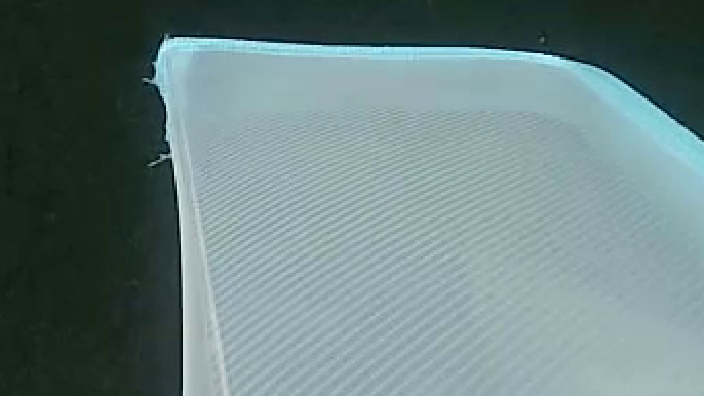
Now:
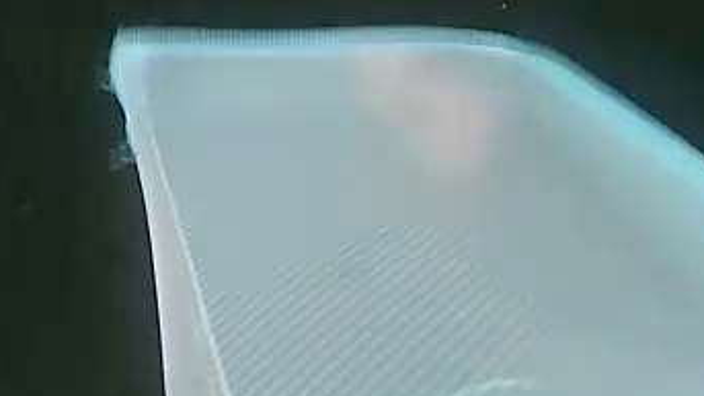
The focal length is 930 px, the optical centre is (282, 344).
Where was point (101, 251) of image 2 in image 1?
[123, 265]
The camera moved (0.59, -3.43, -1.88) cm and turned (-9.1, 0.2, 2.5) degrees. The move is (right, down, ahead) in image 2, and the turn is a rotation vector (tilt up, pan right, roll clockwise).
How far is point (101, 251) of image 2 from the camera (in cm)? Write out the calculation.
In image 1: (123, 265)
Lens distortion: small
With the camera's turn undone = (123, 265) rotated by (9.1, -0.2, -2.5) degrees = (109, 120)
Disparity in y = 120 - 251 = -131 px
Pixels from centre = 120 - 344 = -224 px
Depth = (focal length * move down - pixels from centre * move ahead) / disparity = (930 * (-3.43) - (-224) * (-1.88)) / (-131) = (-3189.9 - 421.12) / (-131) = -3611.02 / (-131) = 27.6 cm
